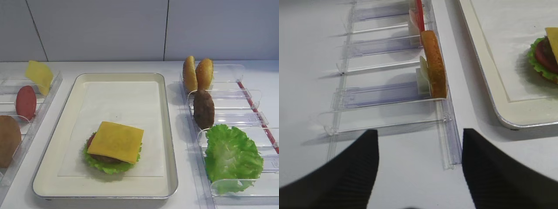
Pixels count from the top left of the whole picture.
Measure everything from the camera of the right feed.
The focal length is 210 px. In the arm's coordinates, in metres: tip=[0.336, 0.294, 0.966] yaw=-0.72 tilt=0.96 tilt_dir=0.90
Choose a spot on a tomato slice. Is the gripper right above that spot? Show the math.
Tomato slice: at (543, 55)
Going straight down, the gripper lands at: (429, 193)
Error right in the image ≈ 0.175 m
Error up in the image ≈ 0.179 m
Image right, in the arm's axes = (cos(yaw), sin(yaw)) = (cos(-0.72), sin(-0.72)) = (0.752, -0.659)
Image up, in the arm's axes = (-sin(yaw), cos(yaw)) = (0.659, 0.752)
Move = error right × image right + error up × image up = 0.175 × (0.752, -0.659) + 0.179 × (0.659, 0.752) = (0.250, 0.019) m
Target = tip + move = (0.336, 0.294) + (0.250, 0.019) = (0.586, 0.313) m
Distance to move = √(0.250² + 0.019²) = 0.251 m
Lined up (within 0.02 m)? 0.251 ≥ 0.02, so no
